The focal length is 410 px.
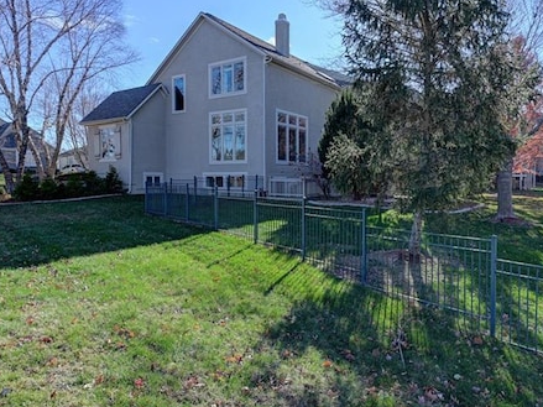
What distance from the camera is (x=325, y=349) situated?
16.4 ft

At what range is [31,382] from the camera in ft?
13.6

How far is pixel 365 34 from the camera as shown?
315 inches

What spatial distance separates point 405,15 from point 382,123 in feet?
6.74

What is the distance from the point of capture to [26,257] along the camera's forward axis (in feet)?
29.2

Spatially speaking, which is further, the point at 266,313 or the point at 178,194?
the point at 178,194

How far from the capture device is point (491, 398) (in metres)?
3.98

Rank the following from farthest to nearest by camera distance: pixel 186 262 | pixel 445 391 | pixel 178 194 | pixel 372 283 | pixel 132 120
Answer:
pixel 132 120, pixel 178 194, pixel 186 262, pixel 372 283, pixel 445 391

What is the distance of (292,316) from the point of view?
231 inches

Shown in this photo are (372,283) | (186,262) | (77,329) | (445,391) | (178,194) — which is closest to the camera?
(445,391)

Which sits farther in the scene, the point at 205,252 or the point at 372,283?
the point at 205,252

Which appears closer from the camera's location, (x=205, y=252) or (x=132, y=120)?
(x=205, y=252)

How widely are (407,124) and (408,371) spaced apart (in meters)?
5.29

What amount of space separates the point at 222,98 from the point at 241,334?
16.1 m

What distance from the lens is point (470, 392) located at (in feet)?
13.5

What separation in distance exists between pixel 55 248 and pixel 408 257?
7.77 meters

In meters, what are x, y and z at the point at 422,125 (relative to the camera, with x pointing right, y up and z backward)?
(3.06, 1.58, -8.02)

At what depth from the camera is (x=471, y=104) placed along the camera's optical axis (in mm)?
7252

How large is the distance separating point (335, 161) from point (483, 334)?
187 inches

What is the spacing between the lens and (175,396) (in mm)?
4028

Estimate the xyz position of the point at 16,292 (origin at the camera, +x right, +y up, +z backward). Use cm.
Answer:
(-376, -133, -662)

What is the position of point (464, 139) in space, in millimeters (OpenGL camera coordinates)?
(3502, 1170, -7087)

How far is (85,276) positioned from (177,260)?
1.73m
